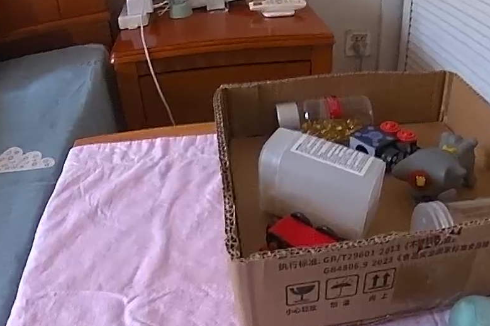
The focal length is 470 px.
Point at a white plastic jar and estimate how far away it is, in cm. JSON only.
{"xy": [329, 182], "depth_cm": 30.9}
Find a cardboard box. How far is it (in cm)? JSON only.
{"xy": [392, 272], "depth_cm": 27.2}
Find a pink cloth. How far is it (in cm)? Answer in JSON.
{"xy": [126, 264], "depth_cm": 36.5}
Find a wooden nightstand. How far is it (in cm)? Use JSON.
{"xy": [204, 51], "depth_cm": 91.4}
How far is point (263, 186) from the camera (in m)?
0.340
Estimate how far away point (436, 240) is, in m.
0.258
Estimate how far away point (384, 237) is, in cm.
25.4
